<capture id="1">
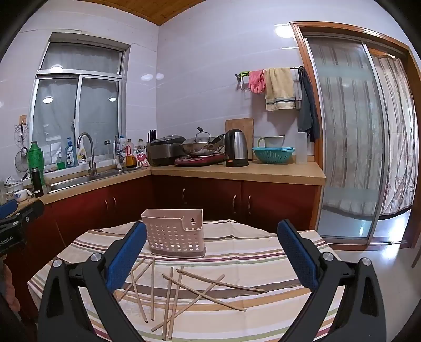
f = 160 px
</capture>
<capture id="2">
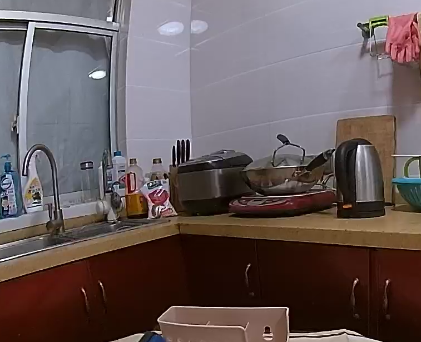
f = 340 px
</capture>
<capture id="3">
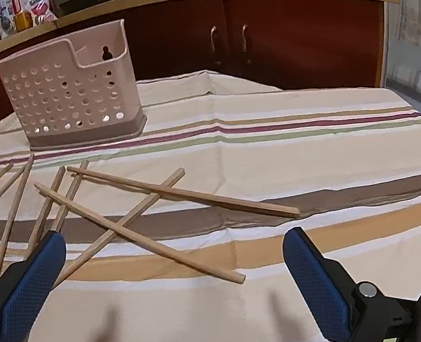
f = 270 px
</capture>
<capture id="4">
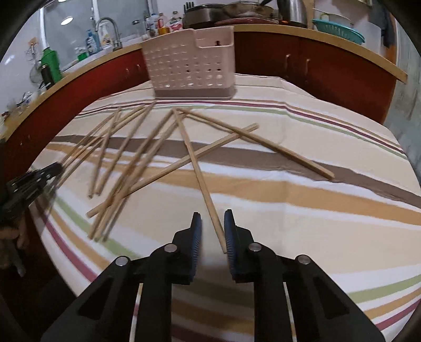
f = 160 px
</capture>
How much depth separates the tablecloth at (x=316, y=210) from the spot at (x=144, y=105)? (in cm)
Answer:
19.1
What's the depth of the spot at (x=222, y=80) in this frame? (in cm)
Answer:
25.1
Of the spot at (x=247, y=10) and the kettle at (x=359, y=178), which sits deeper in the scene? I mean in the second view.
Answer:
spot at (x=247, y=10)
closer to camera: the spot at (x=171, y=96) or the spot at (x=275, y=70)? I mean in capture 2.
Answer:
spot at (x=275, y=70)
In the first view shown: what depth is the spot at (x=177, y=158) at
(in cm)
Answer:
121.6
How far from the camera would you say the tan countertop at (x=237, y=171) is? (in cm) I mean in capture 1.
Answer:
84.3
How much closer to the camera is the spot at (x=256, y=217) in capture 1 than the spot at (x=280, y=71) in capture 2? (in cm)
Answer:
78.8
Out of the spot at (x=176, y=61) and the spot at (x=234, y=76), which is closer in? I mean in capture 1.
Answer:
spot at (x=234, y=76)
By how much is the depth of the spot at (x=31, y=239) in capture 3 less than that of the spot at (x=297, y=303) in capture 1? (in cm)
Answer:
3.8
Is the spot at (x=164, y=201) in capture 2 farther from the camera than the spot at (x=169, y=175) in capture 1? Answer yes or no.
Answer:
Yes
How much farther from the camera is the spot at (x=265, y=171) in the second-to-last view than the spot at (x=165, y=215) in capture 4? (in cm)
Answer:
11.8
